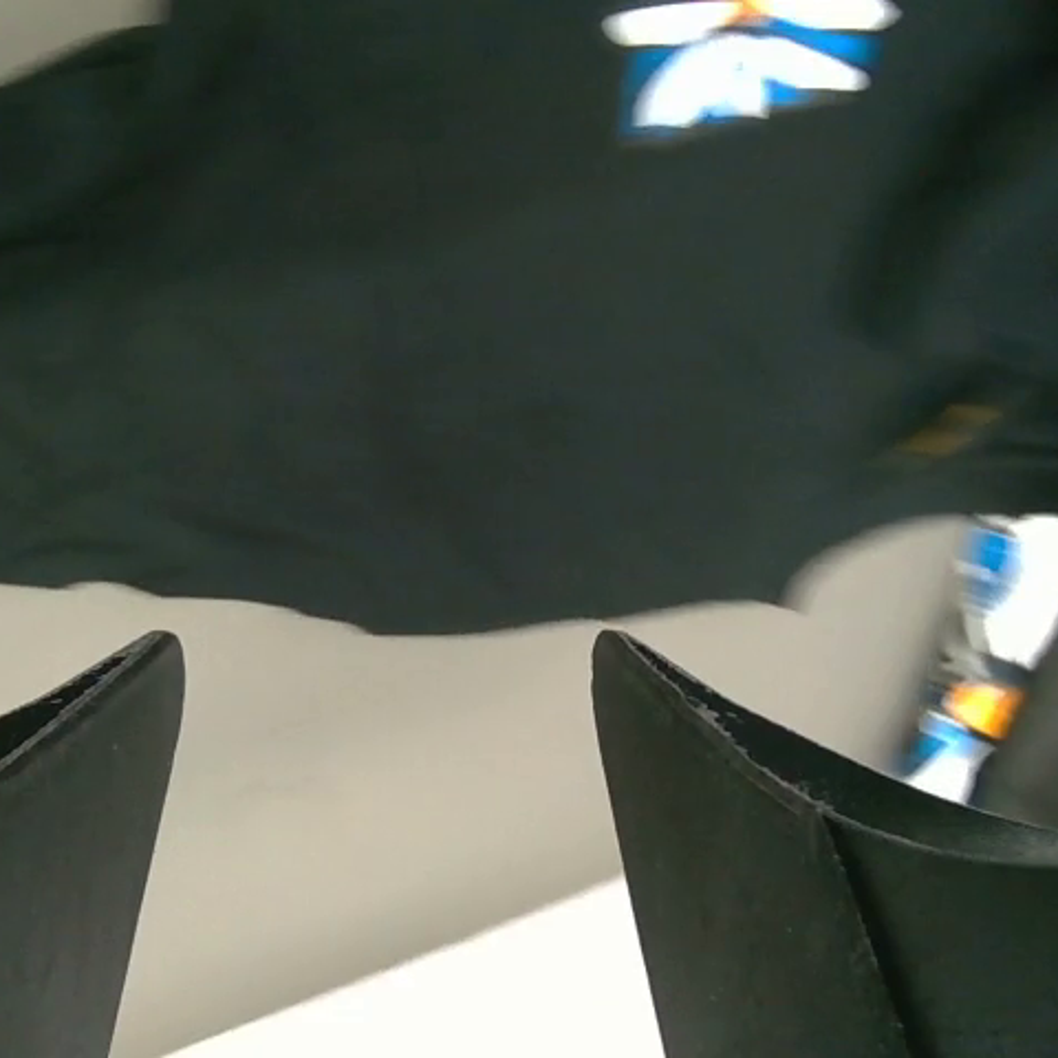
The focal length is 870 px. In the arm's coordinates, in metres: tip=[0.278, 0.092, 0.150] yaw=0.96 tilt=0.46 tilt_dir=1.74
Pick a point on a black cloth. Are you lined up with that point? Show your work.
Black cloth: at (307, 307)
Spot straight below the gripper: (241, 377)
Error right in the picture: about 0.021 m
Error up in the picture: about 0.019 m
Picture right, in the arm's axes = (cos(yaw), sin(yaw)) = (cos(0.96), sin(0.96)) = (0.574, 0.819)
Picture up, in the arm's axes = (-sin(yaw), cos(yaw)) = (-0.819, 0.574)
Move = error right * picture right + error up * picture up = 0.021 * (0.574, 0.819) + 0.019 * (-0.819, 0.574) = (-0.004, 0.028) m
Goal = tip + move = (0.278, 0.092) + (-0.004, 0.028) = (0.274, 0.120) m
Length of the move = sqrt((-0.004)^2 + 0.028^2) = 0.028 m
Lined up (within 0.02 m)? 0.028 >= 0.02, so no
